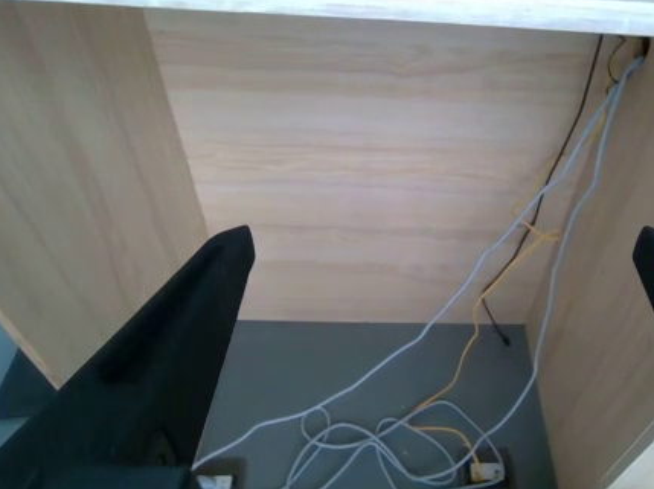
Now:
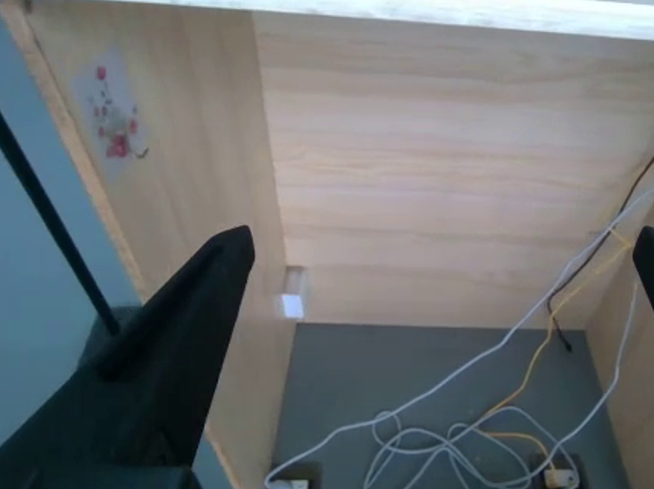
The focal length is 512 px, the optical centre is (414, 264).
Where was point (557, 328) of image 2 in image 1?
[492, 322]
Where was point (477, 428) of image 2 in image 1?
[407, 423]
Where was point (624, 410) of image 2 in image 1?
[551, 403]
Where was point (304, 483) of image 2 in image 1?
[228, 479]
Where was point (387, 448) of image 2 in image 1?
[314, 443]
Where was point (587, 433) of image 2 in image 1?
[513, 426]
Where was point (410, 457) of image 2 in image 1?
[336, 452]
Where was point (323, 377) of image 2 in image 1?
[257, 372]
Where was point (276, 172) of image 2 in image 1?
[191, 169]
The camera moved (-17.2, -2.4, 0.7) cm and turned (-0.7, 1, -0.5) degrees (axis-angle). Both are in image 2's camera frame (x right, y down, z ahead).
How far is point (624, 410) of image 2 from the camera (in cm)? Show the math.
Same point in image 1: (551, 403)
Lens distortion: small
Corrected for the turn = (551, 403) rotated by (0.7, -1, 0.5) degrees = (540, 397)
Disparity in x = 540 - 624 = -84 px
Pixels from centre = 540 - 414 = 126 px
Depth = (focal length · move right - pixels from centre · move ahead) / disparity = (512 · (-17.2) - 126 · 0.7) / (-84) = (-8806.4 - 88.2) / (-84) = -8894.6 / (-84) = 105.9 cm
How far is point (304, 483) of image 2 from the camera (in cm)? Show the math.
Same point in image 1: (228, 479)
Lens distortion: small
Corrected for the turn = (228, 479) rotated by (0.7, -1, 0.5) degrees = (217, 471)
Disparity in x = 217 - 304 = -87 px
Pixels from centre = 217 - 414 = -197 px
Depth = (focal length · move right - pixels from centre · move ahead) / disparity = (512 · (-17.2) - (-197) · 0.7) / (-87) = (-8806.4 - (-137.9)) / (-87) = -8668.5 / (-87) = 99.6 cm
